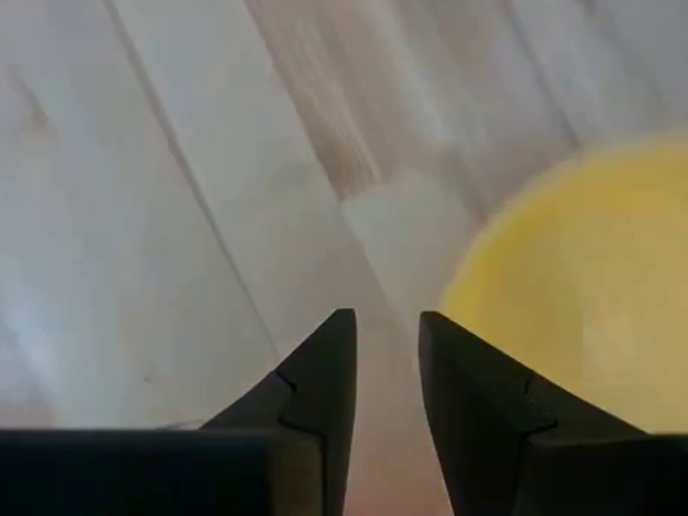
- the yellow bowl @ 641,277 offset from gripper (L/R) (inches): right by 3
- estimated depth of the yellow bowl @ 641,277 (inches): 6
